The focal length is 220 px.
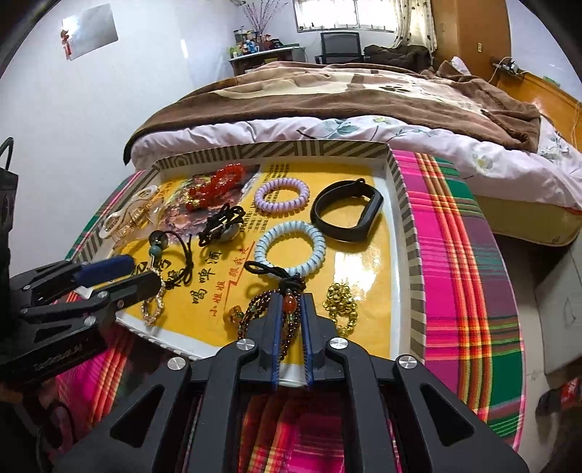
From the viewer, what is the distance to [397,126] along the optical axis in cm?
41.9

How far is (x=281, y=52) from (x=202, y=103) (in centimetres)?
187.1

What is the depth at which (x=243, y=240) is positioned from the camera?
0.622 ft

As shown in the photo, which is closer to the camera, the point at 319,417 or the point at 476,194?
the point at 319,417

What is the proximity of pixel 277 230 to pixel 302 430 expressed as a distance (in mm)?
146

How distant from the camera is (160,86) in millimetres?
1166

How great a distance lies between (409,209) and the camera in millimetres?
144

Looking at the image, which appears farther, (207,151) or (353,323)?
(207,151)

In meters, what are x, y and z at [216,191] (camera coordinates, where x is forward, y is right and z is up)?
(0.231, -0.079, 0.058)

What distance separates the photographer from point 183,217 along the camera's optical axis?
22.7cm

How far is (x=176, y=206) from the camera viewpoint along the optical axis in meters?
0.245

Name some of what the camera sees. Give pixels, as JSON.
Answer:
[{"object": "dark bead bracelet", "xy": [254, 314]}]

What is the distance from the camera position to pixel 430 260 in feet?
0.501

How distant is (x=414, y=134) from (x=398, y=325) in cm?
45.6

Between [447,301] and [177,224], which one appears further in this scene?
[177,224]

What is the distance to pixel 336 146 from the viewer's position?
0.229 m

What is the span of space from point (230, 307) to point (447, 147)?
52.9 cm

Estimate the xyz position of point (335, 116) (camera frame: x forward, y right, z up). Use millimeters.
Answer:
(506, 119, 333)
